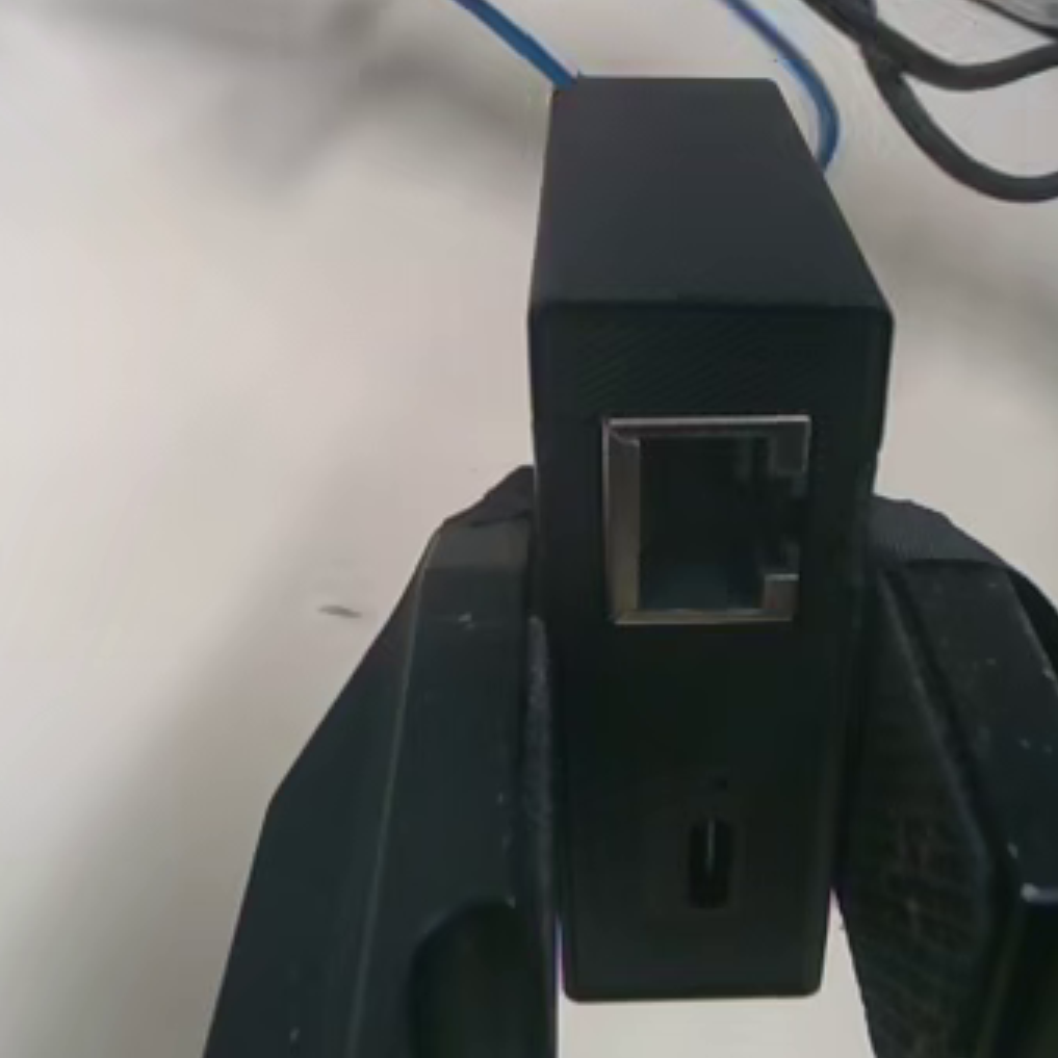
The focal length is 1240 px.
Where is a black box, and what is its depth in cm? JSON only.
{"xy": [703, 507], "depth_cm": 7.2}
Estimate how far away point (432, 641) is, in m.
0.072
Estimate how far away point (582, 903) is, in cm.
8.4
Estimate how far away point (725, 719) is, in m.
0.077
